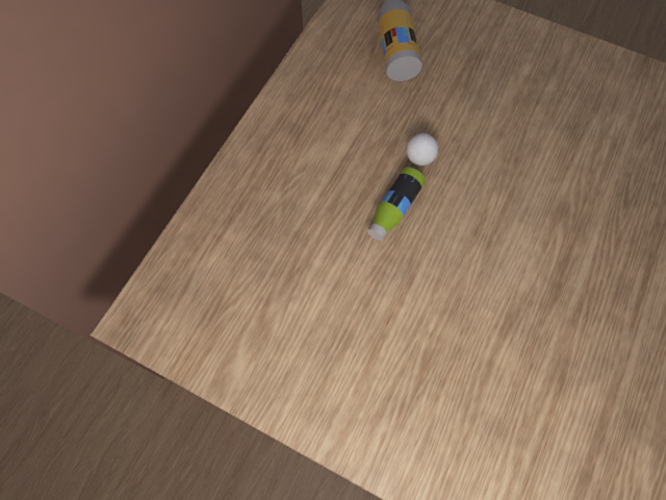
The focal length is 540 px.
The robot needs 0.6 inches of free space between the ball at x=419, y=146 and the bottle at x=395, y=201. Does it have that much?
yes

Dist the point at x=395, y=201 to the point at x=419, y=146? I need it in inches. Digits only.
4.5

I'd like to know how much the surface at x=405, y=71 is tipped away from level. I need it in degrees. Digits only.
90

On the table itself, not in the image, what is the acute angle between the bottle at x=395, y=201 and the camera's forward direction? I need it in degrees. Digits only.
33

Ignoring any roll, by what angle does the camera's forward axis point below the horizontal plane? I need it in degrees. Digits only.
68

